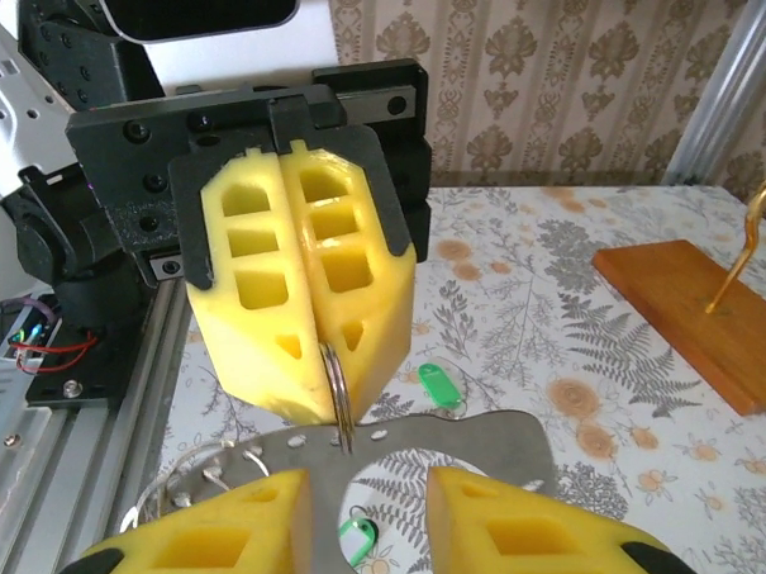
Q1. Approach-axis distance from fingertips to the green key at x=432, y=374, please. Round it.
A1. 28 cm

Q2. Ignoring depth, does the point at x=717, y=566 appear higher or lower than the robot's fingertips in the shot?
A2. lower

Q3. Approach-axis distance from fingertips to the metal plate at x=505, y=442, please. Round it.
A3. 22 cm

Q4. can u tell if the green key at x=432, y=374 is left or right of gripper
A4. right

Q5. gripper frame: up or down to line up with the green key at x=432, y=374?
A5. down

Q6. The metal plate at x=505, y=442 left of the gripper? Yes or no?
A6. no

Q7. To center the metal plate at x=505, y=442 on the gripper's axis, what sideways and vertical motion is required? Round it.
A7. right 11 cm and down 18 cm

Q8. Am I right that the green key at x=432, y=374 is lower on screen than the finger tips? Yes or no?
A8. no

